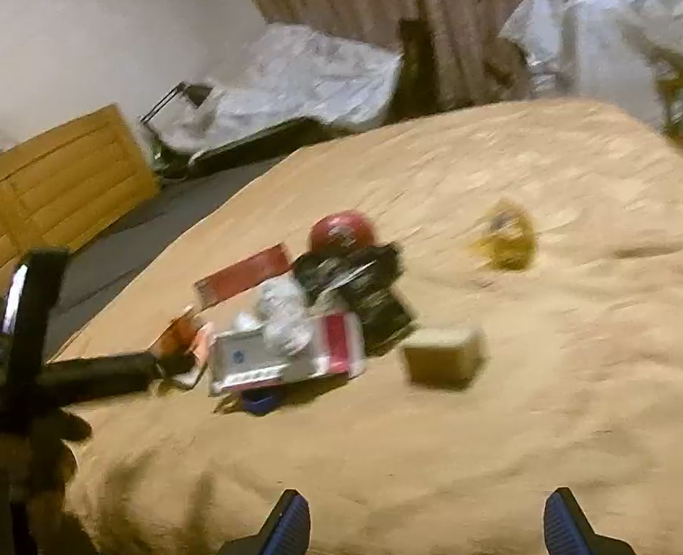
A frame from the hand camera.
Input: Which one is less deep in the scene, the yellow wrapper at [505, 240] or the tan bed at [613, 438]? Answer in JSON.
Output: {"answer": "tan bed"}
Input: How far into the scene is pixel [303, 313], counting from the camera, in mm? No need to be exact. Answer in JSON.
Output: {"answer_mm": 409}
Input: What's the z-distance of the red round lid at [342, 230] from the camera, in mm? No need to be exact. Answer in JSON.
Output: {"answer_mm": 552}
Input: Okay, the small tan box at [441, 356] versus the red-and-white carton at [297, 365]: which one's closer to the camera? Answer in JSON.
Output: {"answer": "small tan box"}
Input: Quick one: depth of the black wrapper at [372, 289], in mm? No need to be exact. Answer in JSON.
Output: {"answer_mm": 421}
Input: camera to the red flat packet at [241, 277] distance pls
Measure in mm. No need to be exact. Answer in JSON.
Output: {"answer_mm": 645}
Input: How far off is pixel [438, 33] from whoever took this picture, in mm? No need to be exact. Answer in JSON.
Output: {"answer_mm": 2435}
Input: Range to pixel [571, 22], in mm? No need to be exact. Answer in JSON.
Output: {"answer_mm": 1735}
